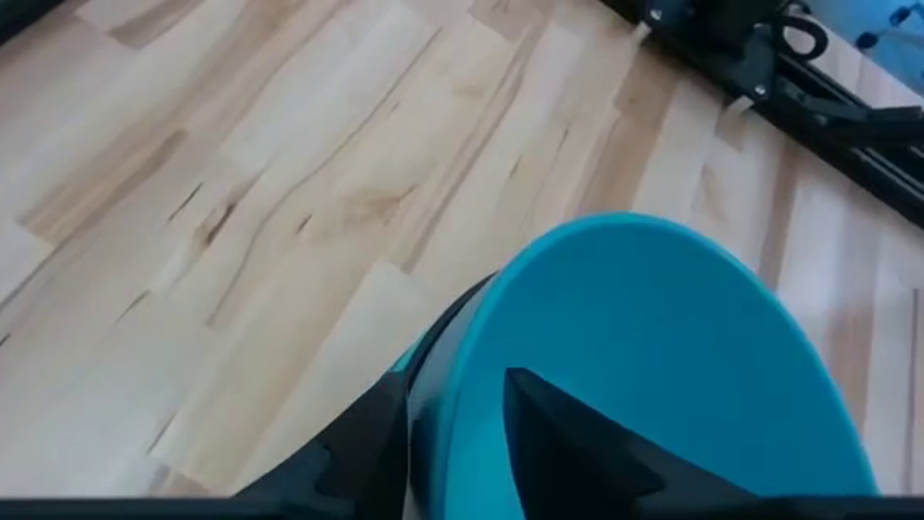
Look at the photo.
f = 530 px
lateral delta fingertips to the bright turquoise bowl near 662,378
Measure in cm. Just the number. Positive means right.
7
Tell me the distance from the camera to the bright turquoise bowl near 662,378. Measure in cm. Just the number.
17
